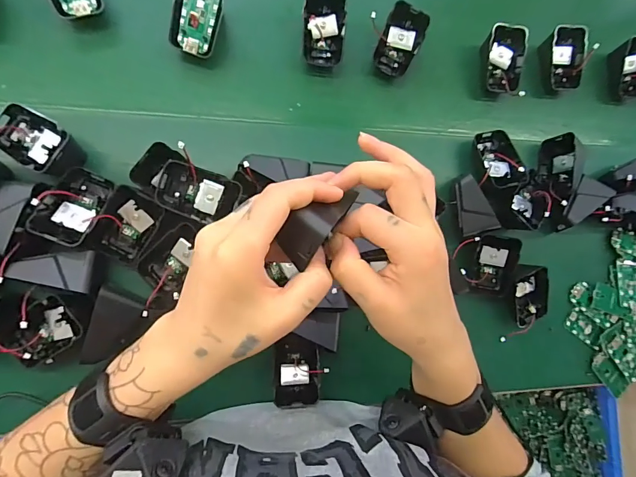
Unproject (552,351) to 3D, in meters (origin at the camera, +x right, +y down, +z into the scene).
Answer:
(0.285, 0.136, 0.439)

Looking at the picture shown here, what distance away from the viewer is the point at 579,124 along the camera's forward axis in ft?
1.56

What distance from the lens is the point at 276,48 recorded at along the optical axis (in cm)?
43.3

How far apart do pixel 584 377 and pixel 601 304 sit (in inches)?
3.70

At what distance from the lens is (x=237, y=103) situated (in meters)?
0.43

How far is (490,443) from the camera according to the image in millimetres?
318

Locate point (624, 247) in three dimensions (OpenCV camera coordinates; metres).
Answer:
(0.379, 0.011, 0.445)

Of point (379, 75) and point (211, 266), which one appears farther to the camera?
point (379, 75)

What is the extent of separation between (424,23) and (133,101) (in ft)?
1.03

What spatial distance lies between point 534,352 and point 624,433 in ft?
5.26

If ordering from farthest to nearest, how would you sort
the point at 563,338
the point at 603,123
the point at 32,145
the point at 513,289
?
1. the point at 603,123
2. the point at 563,338
3. the point at 513,289
4. the point at 32,145

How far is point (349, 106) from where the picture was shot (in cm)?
43.6

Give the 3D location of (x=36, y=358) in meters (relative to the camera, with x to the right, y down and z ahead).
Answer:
(-0.243, 0.105, 0.351)

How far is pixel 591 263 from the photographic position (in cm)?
45.4

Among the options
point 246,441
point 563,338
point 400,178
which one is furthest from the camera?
point 563,338

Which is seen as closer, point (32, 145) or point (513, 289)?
point (32, 145)

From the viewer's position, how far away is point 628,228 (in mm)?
452

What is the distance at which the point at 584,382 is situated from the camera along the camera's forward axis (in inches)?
17.70

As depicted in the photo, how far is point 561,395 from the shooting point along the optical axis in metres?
0.73

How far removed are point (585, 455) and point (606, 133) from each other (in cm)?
62.9

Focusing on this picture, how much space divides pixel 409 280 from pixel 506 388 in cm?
30.5

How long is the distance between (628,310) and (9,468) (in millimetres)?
611
